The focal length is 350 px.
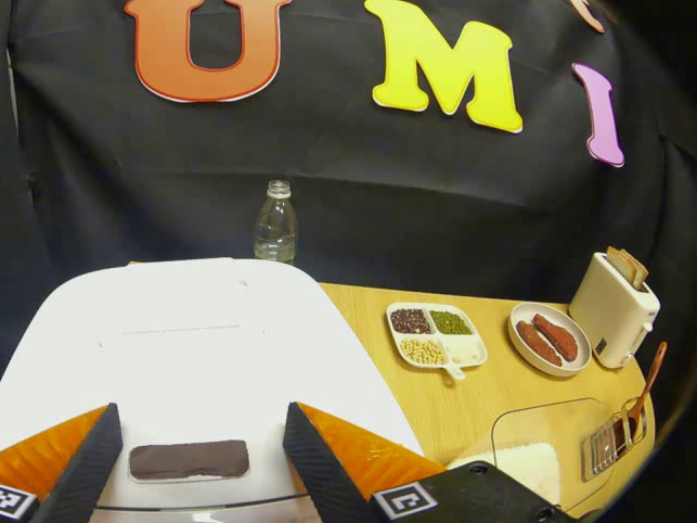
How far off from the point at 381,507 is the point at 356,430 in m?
0.061

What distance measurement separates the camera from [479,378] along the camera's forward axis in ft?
1.423

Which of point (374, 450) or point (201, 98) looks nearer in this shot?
point (374, 450)

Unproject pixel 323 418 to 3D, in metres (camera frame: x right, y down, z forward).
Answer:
(-0.006, 0.078, 0.141)

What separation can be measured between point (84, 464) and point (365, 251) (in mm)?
646

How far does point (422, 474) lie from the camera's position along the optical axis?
9.5 cm

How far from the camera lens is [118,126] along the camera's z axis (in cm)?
47.8

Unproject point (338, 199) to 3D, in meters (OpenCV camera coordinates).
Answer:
(-0.014, -0.130, 0.638)

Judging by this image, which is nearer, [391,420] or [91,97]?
[391,420]

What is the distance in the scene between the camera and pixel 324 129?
577mm

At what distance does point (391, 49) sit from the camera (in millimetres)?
521

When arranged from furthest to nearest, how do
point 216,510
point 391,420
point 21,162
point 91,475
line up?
point 21,162 → point 391,420 → point 216,510 → point 91,475

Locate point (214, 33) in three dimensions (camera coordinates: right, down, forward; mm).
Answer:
(-183, -461, 453)

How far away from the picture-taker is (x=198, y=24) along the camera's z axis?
43.7 cm

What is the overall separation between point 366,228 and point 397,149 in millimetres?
182

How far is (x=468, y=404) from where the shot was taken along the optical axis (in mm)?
387

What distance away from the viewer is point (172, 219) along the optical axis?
0.589m

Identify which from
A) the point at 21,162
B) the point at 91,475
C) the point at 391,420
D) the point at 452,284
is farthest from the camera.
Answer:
the point at 452,284

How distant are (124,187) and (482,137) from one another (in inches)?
27.84

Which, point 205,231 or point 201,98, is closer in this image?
point 201,98

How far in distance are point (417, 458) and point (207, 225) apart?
0.604 m

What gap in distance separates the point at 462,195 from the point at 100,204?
0.723 meters

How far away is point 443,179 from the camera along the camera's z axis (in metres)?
0.647
